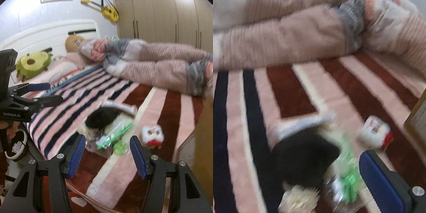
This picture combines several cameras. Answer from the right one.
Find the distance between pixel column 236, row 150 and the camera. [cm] Around 28.9 cm.
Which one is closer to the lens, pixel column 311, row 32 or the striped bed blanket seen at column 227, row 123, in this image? The striped bed blanket seen at column 227, row 123.
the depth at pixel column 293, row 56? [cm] Around 51.5 cm.
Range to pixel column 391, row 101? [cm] Around 43.4 cm.
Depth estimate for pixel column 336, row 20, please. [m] Around 0.513 m.
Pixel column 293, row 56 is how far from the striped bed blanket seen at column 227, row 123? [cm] Around 27.6 cm.
